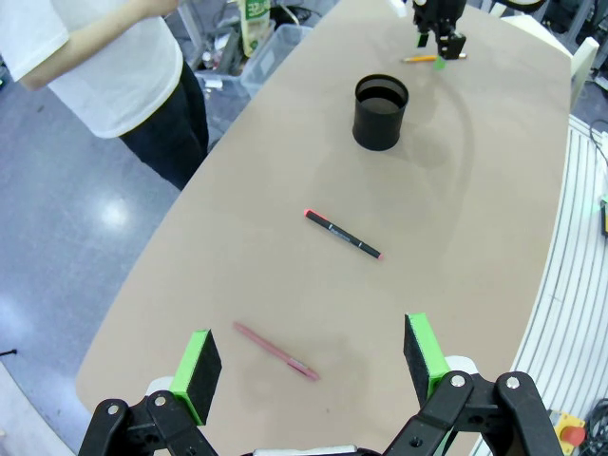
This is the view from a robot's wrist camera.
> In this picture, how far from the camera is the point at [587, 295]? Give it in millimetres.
561 mm
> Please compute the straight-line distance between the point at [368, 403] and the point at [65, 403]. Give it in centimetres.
178.9 cm
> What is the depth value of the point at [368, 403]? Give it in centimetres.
43.4 cm
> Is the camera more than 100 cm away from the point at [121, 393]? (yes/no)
no
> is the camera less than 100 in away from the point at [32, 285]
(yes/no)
yes
